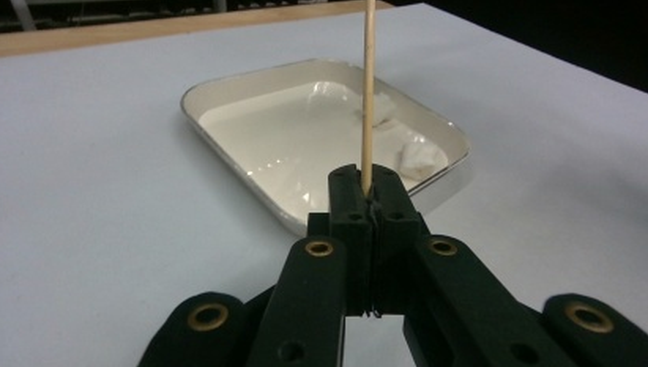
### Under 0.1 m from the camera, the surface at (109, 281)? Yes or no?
No.

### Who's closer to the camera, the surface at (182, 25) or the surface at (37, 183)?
The surface at (37, 183).

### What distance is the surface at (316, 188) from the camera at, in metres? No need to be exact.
0.20 m.

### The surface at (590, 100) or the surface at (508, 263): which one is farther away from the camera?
The surface at (590, 100).

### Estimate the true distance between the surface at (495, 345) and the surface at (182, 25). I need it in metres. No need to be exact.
0.44 m.

